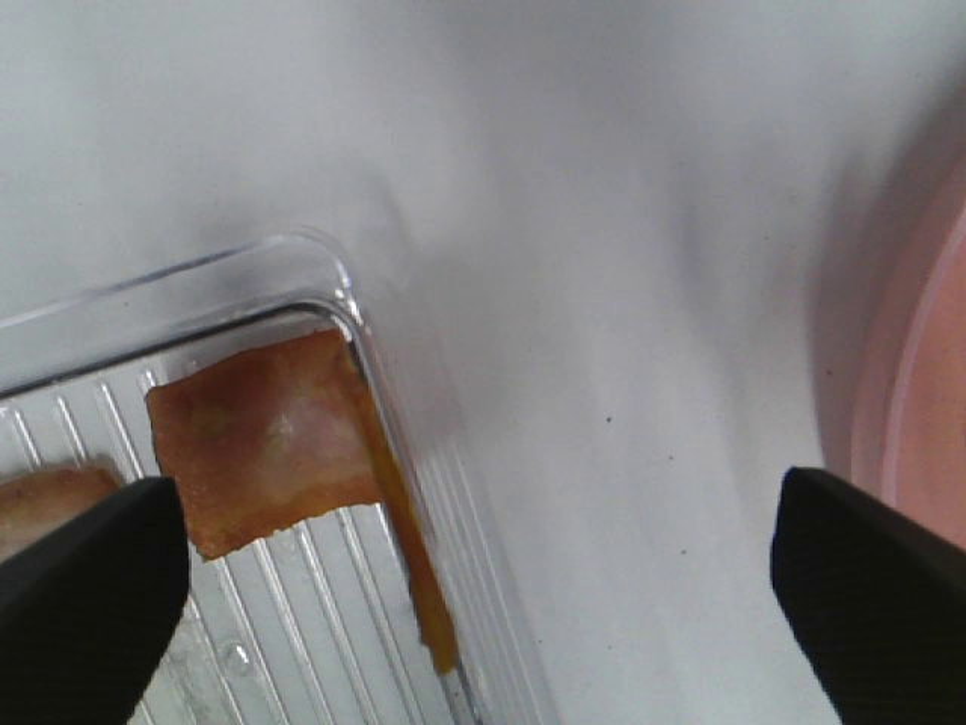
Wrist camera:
Question: How far away along the pointing direction is the slice at (x=38, y=502) from the gripper fingertips in millimetres?
Answer: Still 51 mm.

Question: Which direction and how far sideways to align the fingertips with the slice at (x=38, y=502) in millimetres?
Answer: For the slice at (x=38, y=502): 103 mm to the left.

